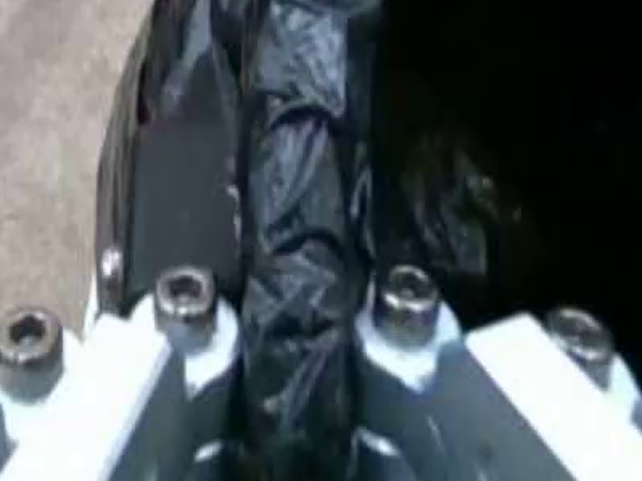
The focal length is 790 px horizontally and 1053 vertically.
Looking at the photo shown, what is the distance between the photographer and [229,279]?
99 millimetres

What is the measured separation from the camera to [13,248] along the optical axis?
1.592 ft

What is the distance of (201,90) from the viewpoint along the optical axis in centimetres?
12.4

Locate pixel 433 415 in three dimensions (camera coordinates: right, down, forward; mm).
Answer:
(12, 15, 96)

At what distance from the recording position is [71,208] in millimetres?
505

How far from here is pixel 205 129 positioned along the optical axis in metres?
0.114

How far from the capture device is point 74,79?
555mm

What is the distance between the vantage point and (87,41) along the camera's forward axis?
574mm

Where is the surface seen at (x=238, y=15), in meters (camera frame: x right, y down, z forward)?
(-0.013, -0.027, 0.123)

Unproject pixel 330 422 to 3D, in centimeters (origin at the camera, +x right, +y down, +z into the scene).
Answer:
(0.1, 1.6, 9.7)

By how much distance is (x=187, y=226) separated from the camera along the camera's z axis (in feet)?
0.339

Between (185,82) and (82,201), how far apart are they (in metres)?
0.404

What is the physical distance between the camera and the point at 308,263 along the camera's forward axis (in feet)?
0.323
